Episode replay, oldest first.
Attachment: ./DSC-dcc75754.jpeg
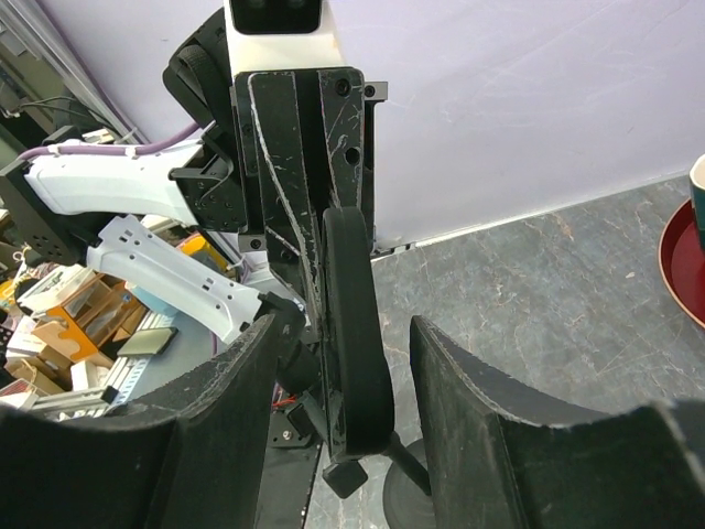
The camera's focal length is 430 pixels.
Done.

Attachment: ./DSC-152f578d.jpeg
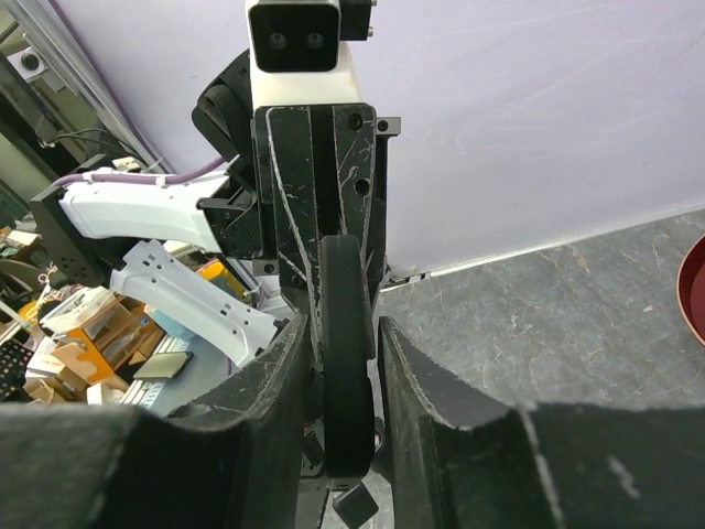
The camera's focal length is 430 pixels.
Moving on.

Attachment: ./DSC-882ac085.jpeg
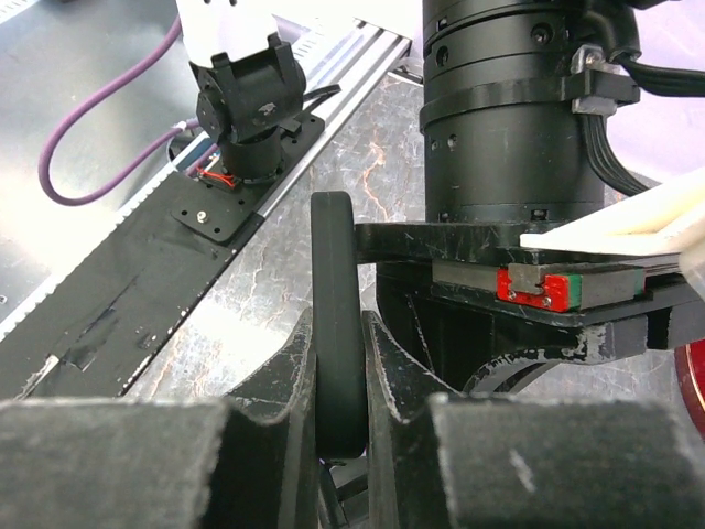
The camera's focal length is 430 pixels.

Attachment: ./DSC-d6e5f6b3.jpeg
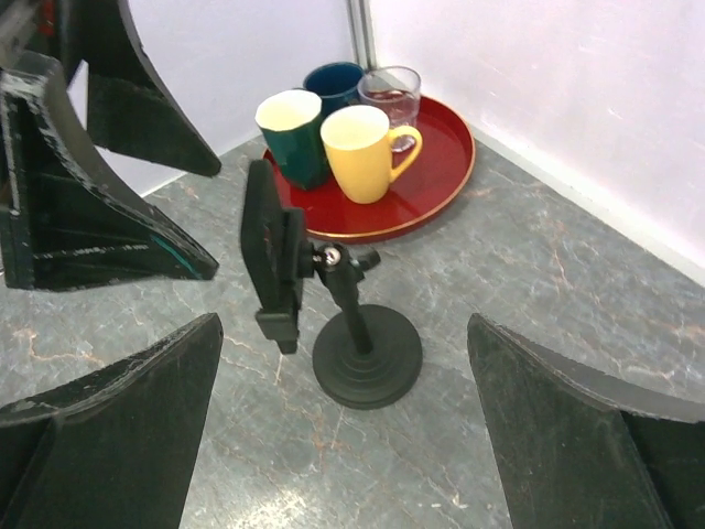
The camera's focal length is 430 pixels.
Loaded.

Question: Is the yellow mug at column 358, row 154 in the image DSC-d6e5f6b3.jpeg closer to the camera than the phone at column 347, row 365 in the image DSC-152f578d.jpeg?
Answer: Nope.

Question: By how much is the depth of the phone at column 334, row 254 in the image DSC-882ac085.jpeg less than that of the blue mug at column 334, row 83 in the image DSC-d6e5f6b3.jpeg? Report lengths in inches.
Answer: 20.2

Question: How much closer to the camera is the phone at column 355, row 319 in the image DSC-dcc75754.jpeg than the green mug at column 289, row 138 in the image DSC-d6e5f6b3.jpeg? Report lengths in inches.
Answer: 15.8

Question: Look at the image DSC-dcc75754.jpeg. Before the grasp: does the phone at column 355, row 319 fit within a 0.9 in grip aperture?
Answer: Yep.

